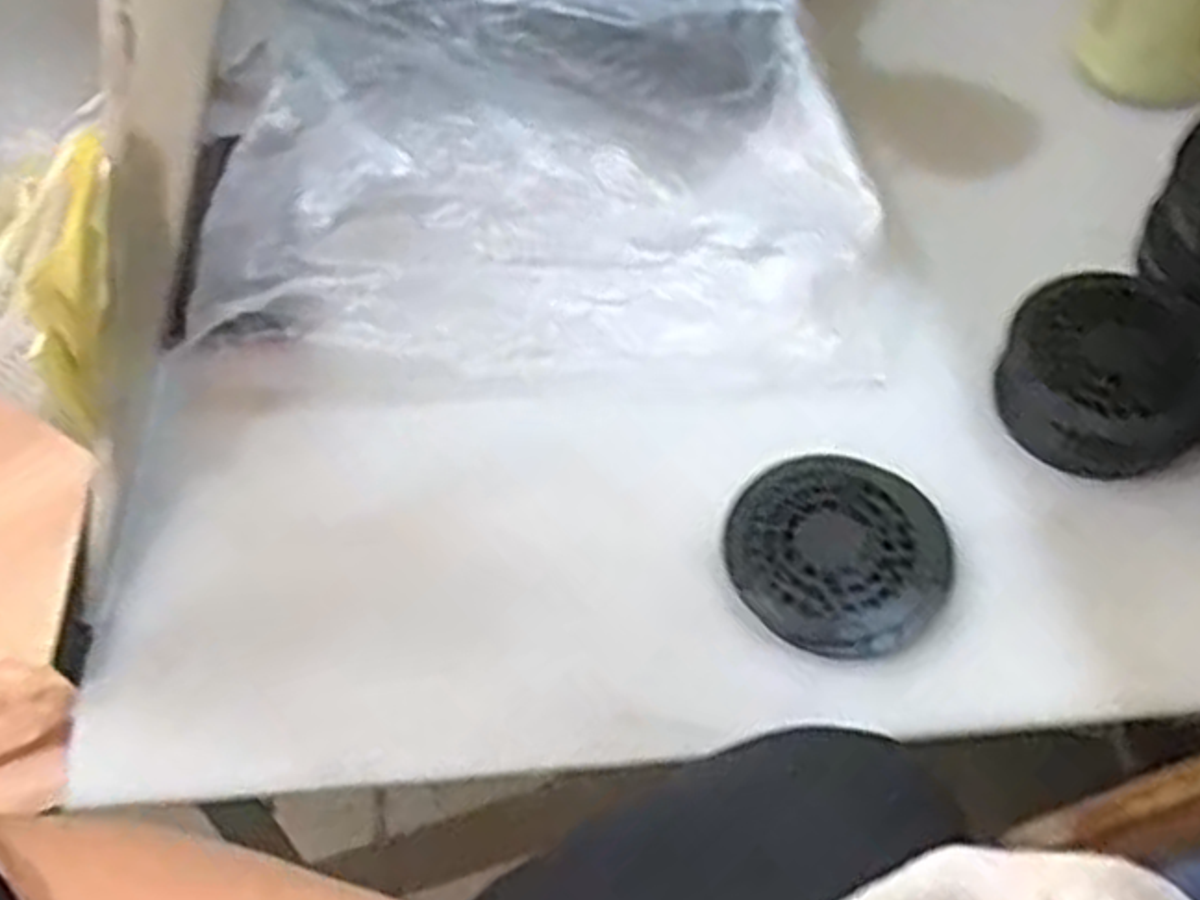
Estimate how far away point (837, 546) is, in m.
0.589
